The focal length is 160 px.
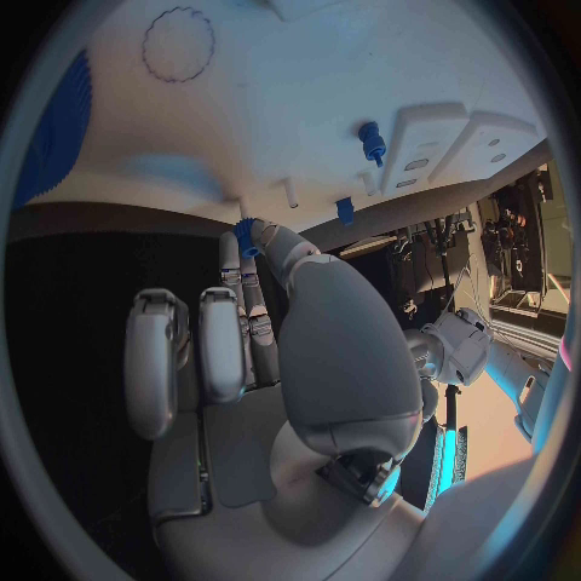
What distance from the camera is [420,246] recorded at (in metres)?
1.098

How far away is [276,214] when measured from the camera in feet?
0.592

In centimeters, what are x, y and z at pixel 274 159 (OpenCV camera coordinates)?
(-0.8, -6.8, 9.2)

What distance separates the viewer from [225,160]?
0.261 feet

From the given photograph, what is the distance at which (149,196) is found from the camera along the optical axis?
7.8cm

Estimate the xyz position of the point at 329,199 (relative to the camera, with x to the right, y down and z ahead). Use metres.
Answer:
(0.050, -0.085, 0.174)

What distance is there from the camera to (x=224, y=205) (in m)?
0.127

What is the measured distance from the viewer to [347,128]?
0.248 ft

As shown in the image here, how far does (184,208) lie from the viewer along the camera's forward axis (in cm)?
10.9

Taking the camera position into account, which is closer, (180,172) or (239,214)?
(180,172)

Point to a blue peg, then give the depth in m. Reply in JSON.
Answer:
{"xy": [370, 142], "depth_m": 0.075}

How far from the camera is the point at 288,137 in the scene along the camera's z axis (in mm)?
77

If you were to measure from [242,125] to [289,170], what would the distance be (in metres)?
0.052

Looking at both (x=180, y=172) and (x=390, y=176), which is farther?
(x=390, y=176)

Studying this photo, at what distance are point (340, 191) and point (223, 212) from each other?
12.3cm

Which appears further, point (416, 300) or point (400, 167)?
point (416, 300)

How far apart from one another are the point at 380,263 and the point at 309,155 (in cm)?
253.6

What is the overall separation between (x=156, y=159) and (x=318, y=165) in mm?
106
